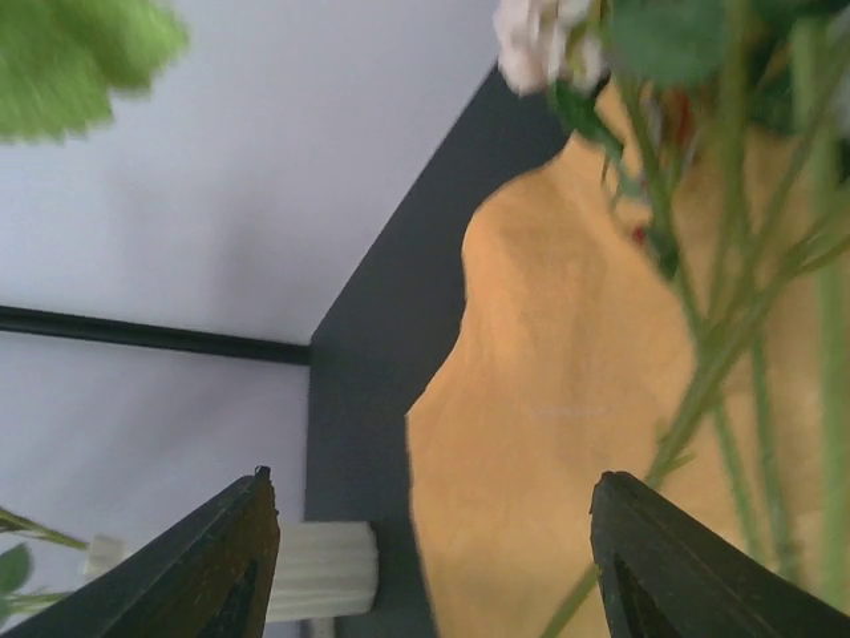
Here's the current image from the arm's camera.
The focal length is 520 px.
> Which side would I find the stem seen at <810, 32> on relative to my fingers, left or right? Reply in plain English.
For the stem seen at <810, 32>, it's right.
> Camera-to-stem seen at <810, 32> range? [meters] Reply in plain English.
About 0.154 metres from the camera.
> In the hand cam, gripper up or down to aim squarely at the stem seen at <810, 32>? Reply in plain English.
Looks like up.
